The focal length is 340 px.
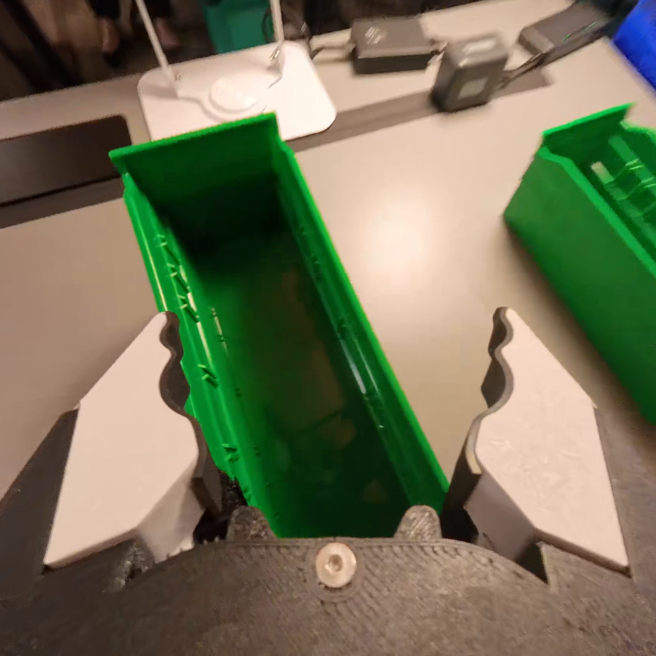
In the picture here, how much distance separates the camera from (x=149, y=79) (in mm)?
457

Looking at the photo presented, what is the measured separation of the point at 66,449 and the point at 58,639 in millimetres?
37

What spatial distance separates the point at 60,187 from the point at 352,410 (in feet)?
1.365

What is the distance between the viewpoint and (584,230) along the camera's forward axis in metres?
0.303

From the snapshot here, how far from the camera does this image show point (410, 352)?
339 mm

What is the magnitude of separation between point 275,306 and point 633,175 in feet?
1.227

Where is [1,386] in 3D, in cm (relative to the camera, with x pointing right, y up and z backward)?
(-30.1, -5.6, -31.7)

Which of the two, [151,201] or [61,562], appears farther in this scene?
[151,201]

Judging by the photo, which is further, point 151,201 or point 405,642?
point 151,201

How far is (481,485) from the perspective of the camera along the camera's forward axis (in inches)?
2.55

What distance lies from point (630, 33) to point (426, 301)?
59.2cm

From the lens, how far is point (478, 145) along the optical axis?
1.433ft

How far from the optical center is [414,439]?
0.554ft

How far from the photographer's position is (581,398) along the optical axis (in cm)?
8.2

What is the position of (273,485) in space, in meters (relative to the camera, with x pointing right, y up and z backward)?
(-0.041, -0.123, -0.258)

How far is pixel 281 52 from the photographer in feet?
1.454

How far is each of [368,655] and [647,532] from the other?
0.172 ft

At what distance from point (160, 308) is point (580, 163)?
44.5 cm

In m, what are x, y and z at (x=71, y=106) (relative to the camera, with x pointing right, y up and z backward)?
(-0.321, 0.276, -0.441)

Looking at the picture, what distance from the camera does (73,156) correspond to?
1.357ft
